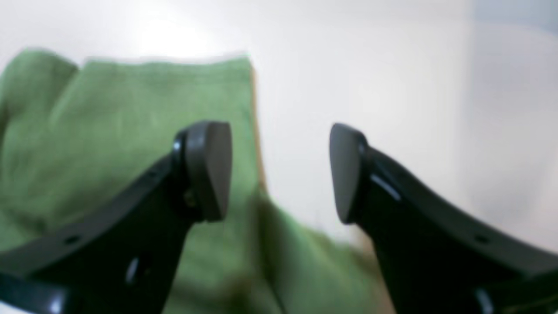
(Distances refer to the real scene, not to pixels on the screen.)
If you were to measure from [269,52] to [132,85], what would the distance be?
0.333 ft

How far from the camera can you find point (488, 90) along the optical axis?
7.69 inches

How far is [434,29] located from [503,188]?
139mm

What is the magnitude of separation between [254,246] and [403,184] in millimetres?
113

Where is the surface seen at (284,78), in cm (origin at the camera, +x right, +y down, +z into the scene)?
(0.4, -5.9, 17.9)

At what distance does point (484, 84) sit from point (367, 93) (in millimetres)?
104

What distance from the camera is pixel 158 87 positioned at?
0.559ft

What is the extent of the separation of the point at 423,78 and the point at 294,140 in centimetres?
11.8

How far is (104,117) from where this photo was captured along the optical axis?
16.3cm

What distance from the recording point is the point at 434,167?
0.589 feet

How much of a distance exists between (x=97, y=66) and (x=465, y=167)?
0.280 metres

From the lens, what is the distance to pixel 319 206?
166 mm

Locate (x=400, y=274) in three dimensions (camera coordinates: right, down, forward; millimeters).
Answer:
(36, 35, 70)

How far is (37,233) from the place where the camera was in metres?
0.147

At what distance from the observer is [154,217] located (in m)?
0.070

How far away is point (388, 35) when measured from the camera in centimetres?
19.4

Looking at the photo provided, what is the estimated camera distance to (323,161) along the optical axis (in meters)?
0.171

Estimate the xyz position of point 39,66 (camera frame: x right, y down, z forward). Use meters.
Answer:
(-0.161, -0.061, 0.157)
